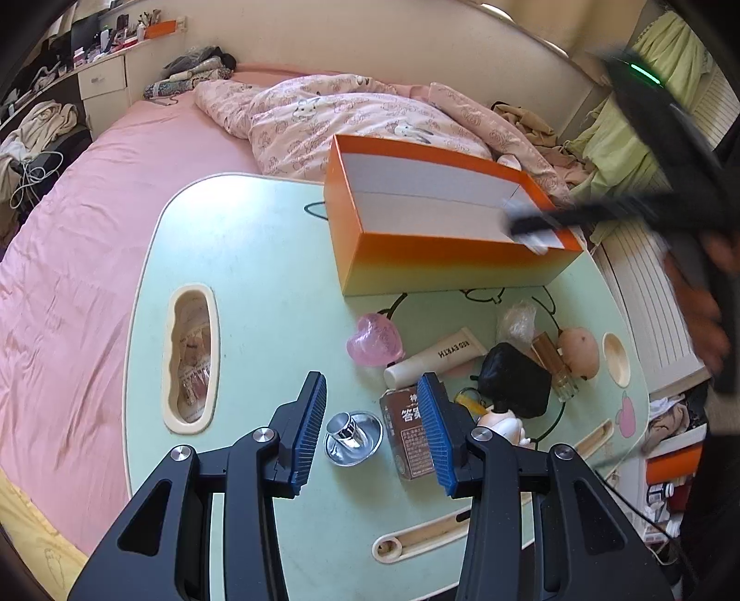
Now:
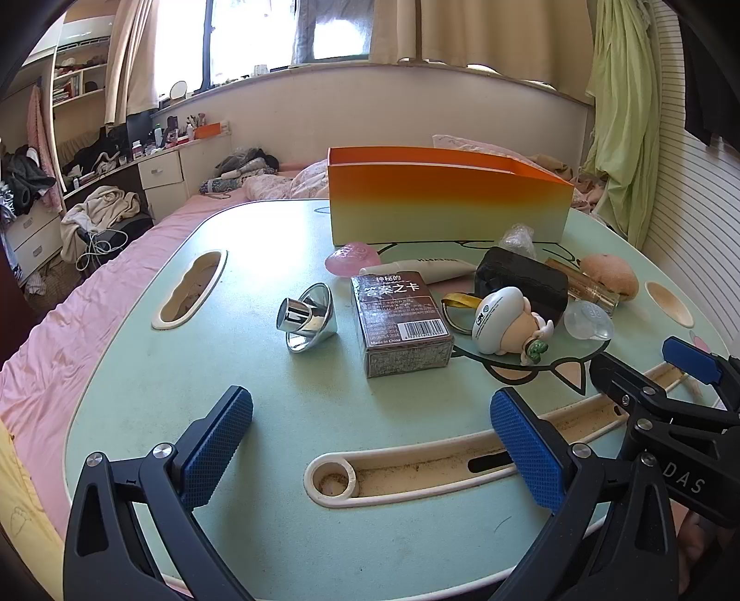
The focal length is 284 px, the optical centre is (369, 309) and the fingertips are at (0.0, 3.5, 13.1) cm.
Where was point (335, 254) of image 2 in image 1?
[357, 338]
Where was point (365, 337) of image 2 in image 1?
[409, 468]
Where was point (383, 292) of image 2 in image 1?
[417, 416]
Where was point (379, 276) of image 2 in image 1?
[411, 391]
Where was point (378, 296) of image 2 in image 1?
[413, 421]
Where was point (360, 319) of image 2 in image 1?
[402, 448]
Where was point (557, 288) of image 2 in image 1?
[541, 402]
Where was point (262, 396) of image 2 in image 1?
[327, 506]
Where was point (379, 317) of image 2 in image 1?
[417, 447]
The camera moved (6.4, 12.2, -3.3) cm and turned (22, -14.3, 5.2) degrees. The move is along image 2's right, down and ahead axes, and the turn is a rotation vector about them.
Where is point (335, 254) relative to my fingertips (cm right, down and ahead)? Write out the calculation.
In image 1: (357, 338)
Lens distortion: small
Without the rotation = (357, 338) rotated by (-22, 14.3, -5.2) degrees = (441, 459)
Disparity in y = 459 - 254 = 205 px
Pixels from centre = 459 - 309 = 150 px
Depth = (focal length · move down - pixels from centre · move ahead) / disparity = (284 · 12.2 - 150 · (-3.3)) / 205 = (3464.8 - (-495)) / 205 = 3959.8 / 205 = 19.3 cm
Right of the camera = (x - centre x) · depth / focal length = (335 - 369) · 19.3 / 284 = -2.3 cm
Down from the camera = (y - centre y) · depth / focal length = (254 - 309) · 19.3 / 284 = -3.7 cm
From the fingertips = (right, down, depth) - fingertips = (-2.3, -3.7, 19.3) - (0.0, 3.5, 13.1) = (-2.3, -7.2, 6.2) cm
Is that point where the fingertips would close? no
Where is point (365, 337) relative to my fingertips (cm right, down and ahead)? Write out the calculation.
In image 1: (409, 468)
Lens distortion: too large to triangulate
Depth by eye ≈ 12.2 cm
Right of the camera = (x - centre x) · depth / focal length = (365 - 369) · 12.2 / 284 = -0.2 cm
Down from the camera = (y - centre y) · depth / focal length = (337 - 309) · 12.2 / 284 = 1.2 cm
From the fingertips = (right, down, depth) - fingertips = (-0.2, 1.2, 12.2) - (0.0, 3.5, 13.1) = (-0.2, -2.3, -0.9) cm
Is that point where the fingertips would close? no
